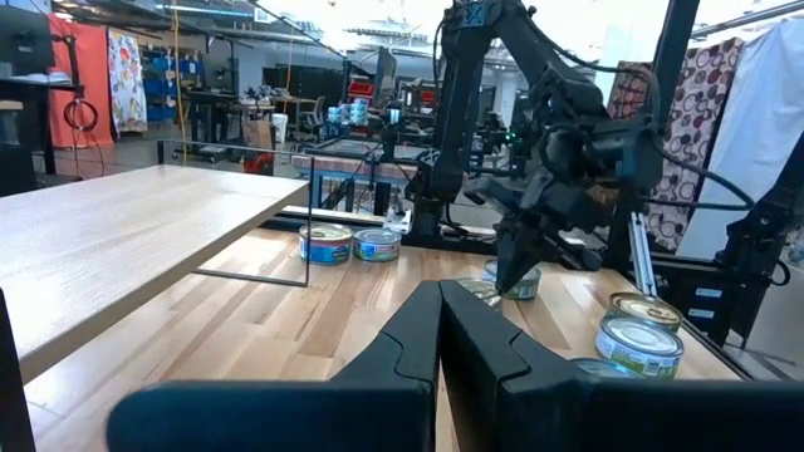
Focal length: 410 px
Horizontal and vertical move so the jaws point at the can seen at x=637, y=344? (in metres) Format: JSON Count left and up as positive.
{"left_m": -0.238, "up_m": -0.208}
tcp to the can seen at x=637, y=344 along the approach axis, how far
(in metres) Format: JSON
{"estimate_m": 0.269}
